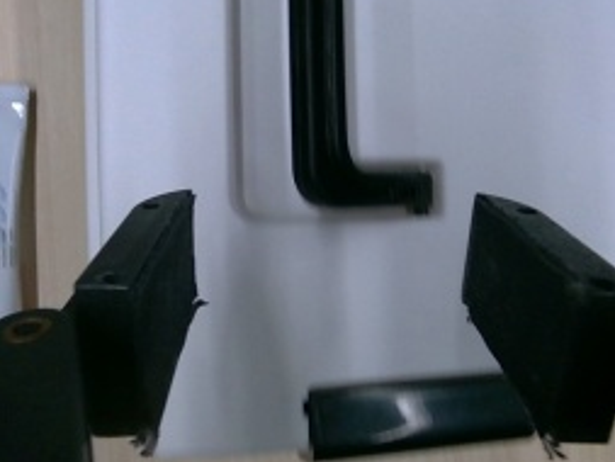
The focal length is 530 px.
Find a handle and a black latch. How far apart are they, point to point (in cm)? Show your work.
Handle: pixel (324, 81), depth ≈ 13.7 cm
Black latch: pixel (414, 409), depth ≈ 14.4 cm
Gap across the image ≈ 9.2 cm
Depth gap = 14.4 - 13.7 = 0.7 cm
Total distance = √(gap across the image² + depth gap²) = √(9.2² + 0.7²) = 9.2 cm
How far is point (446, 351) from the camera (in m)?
0.147
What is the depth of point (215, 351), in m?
0.135
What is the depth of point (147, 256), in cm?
7.5
